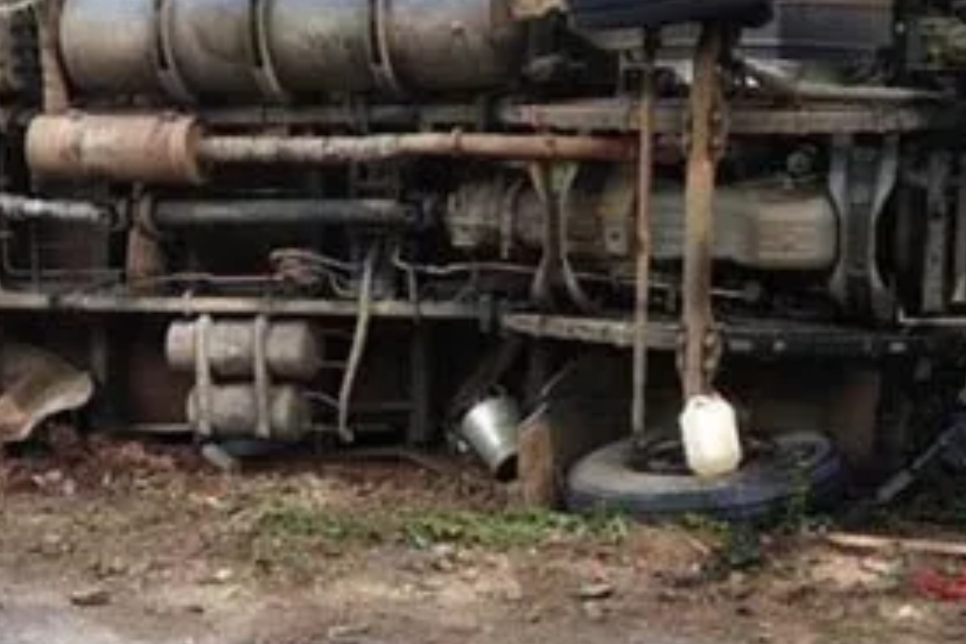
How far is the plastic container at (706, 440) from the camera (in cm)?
626.6
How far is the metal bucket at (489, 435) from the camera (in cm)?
719.5
